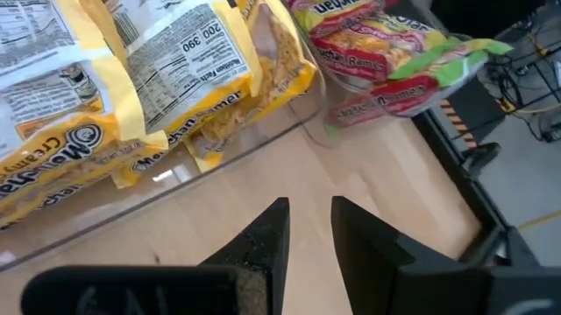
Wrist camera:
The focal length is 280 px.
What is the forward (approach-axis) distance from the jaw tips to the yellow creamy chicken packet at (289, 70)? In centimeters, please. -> 11.9
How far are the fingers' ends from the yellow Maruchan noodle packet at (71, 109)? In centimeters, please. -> 13.8
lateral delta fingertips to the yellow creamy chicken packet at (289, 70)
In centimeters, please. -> 0.5 to the left
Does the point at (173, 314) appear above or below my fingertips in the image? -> below
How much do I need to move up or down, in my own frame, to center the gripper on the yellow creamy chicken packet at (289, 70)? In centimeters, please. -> 4.4 up
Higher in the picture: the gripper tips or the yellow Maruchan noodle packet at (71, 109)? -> the yellow Maruchan noodle packet at (71, 109)
